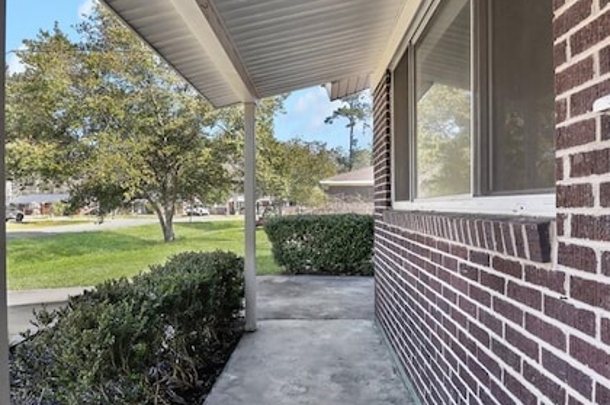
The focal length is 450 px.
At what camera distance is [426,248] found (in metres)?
3.03

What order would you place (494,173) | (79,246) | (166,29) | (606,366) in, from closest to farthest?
(606,366)
(494,173)
(166,29)
(79,246)

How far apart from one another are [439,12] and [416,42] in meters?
0.62

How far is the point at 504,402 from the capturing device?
173 centimetres

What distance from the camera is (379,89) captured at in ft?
16.8

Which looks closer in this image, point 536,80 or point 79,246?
point 536,80

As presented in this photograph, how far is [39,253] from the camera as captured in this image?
46.3 feet

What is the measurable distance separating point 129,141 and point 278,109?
15.6 feet

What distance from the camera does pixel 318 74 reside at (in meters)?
5.05

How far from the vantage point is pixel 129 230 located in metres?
20.5

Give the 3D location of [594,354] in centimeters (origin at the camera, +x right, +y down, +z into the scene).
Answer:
(77, 40, 117)

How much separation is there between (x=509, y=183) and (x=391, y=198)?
272cm

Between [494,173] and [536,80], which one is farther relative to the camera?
[494,173]

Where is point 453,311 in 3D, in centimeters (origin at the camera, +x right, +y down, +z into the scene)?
(81, 59, 242)

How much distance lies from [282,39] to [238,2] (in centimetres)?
89

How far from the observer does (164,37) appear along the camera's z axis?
3.12 meters

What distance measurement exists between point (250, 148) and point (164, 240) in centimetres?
1193

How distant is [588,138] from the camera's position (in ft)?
3.99

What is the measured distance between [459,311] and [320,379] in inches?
70.7

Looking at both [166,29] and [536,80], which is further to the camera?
[166,29]

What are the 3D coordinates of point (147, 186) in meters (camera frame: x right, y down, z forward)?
(-4.95, -0.50, 14.28)

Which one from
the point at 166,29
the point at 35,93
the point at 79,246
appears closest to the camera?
the point at 166,29

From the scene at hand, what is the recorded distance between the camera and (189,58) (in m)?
3.65
